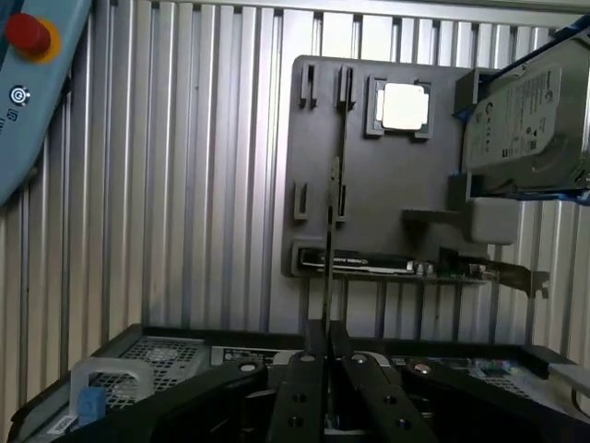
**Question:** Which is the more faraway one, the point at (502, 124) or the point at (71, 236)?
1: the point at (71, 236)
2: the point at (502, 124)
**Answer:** 1

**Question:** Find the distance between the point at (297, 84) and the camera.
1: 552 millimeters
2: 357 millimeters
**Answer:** 2

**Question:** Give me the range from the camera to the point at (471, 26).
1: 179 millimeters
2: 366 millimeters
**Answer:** 2

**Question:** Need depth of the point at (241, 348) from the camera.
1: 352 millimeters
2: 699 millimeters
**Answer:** 1

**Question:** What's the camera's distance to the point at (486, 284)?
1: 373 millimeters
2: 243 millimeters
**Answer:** 1

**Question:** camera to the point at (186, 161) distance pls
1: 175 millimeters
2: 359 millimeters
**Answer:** 2

